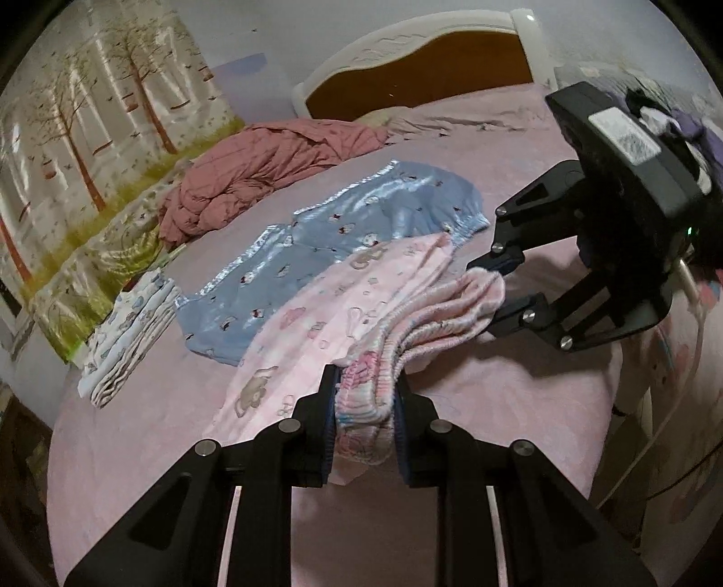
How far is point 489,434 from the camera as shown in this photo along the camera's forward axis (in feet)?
0.470

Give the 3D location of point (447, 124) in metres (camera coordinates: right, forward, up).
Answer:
(0.279, 0.730, 0.570)

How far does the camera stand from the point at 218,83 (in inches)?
40.98

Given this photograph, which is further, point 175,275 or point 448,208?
point 175,275

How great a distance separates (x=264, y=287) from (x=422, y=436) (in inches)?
14.63

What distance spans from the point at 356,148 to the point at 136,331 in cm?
87.7

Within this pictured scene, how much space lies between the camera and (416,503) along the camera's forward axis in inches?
5.05

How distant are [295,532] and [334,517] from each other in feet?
0.103

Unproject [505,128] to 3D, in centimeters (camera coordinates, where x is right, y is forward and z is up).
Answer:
(41.0, 59.2, 48.9)

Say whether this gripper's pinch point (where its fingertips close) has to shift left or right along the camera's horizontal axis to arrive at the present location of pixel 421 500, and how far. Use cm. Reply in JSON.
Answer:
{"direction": "right", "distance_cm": 3.6}

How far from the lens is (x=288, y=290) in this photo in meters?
0.358

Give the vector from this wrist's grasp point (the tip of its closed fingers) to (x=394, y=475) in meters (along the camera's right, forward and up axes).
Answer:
(0.021, 0.016, -0.073)

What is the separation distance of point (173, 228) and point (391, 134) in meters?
0.911

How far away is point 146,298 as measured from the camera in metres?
0.455

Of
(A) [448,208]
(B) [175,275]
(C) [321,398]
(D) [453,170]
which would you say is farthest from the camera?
(B) [175,275]

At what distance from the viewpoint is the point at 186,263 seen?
75.7 centimetres

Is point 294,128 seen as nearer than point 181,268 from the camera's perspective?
No

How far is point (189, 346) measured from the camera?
34.8 centimetres

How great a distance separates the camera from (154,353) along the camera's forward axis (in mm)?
409

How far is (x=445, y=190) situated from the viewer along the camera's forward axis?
0.390m

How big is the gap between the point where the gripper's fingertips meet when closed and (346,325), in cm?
9.5

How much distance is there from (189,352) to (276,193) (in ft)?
2.484

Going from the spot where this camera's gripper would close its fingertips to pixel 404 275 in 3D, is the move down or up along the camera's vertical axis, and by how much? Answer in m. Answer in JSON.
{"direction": "up", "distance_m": 0.058}

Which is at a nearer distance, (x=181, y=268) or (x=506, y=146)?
(x=506, y=146)

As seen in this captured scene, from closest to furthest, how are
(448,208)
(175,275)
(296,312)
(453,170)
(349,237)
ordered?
(296,312), (448,208), (349,237), (453,170), (175,275)

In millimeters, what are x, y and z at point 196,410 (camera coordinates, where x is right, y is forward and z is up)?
(-185, 257, -123)

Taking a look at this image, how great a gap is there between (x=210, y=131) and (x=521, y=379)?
1585 mm
